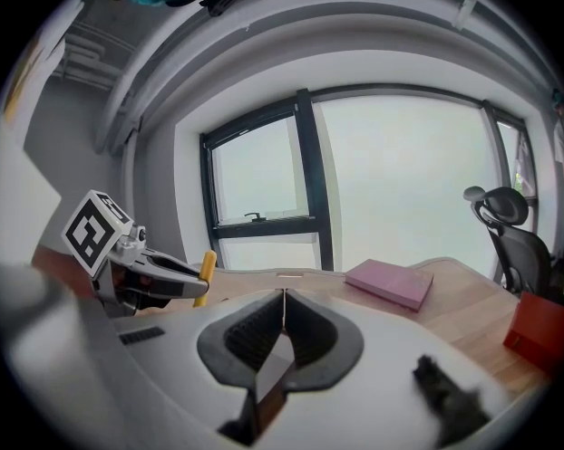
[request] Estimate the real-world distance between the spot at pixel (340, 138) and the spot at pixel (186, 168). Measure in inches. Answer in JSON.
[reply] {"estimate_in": 44.8}
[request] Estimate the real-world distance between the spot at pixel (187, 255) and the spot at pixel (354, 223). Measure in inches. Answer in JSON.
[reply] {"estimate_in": 46.1}
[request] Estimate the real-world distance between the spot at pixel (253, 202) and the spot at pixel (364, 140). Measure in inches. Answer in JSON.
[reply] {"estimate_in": 34.6}
